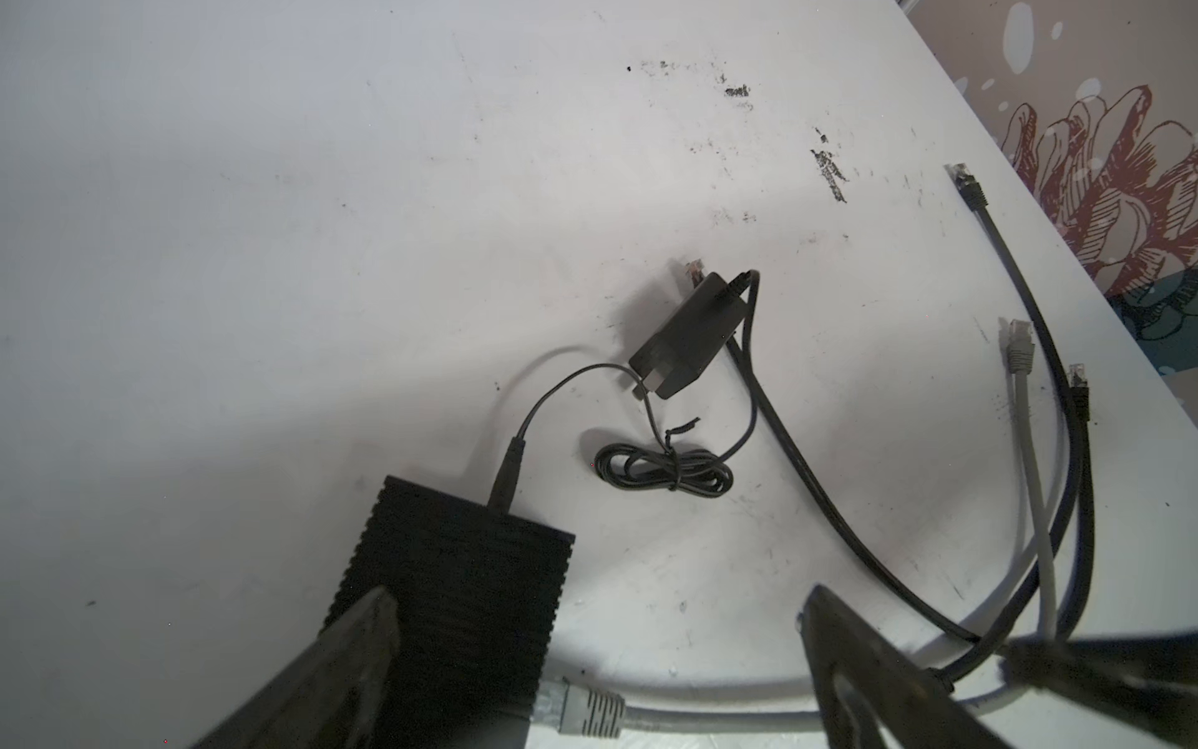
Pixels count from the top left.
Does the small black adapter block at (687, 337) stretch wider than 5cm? No.
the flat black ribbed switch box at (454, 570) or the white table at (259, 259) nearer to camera The flat black ribbed switch box.
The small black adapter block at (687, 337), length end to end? About 6cm.
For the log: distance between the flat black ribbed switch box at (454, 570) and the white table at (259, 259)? About 14cm.
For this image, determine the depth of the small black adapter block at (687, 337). About 18cm.
